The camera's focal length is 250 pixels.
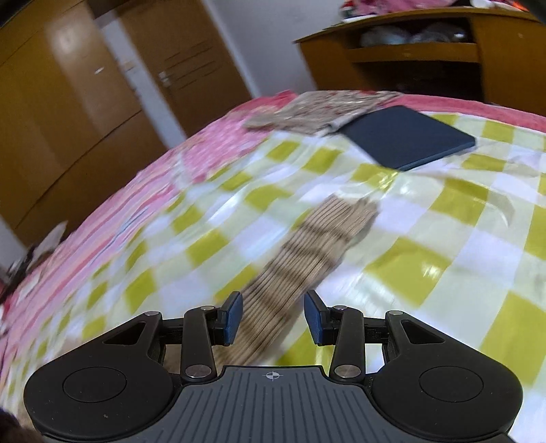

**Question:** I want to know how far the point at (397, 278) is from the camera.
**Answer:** 18 cm.

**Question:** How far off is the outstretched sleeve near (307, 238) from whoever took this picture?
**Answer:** 25 cm.

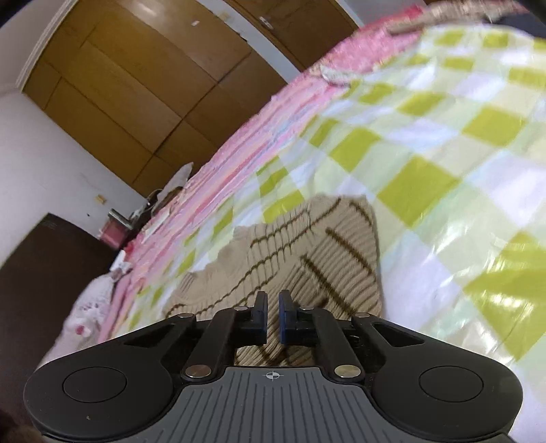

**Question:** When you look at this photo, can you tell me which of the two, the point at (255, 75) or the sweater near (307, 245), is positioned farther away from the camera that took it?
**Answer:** The point at (255, 75).

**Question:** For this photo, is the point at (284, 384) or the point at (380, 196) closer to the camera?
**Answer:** The point at (284, 384).

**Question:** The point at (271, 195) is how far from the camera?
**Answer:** 35 cm.

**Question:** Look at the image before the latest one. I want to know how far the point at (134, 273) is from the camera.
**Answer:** 34 cm.

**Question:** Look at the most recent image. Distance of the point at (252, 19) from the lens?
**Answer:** 189 cm.

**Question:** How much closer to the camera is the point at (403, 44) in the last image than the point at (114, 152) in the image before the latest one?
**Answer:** 134 cm.

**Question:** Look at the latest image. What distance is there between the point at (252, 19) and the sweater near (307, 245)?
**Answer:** 280 cm.

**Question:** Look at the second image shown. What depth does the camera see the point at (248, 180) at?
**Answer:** 50 cm.

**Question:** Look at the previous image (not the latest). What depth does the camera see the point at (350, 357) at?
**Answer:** 6 cm.

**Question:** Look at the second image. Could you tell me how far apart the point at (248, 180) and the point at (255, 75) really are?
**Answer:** 181 cm.

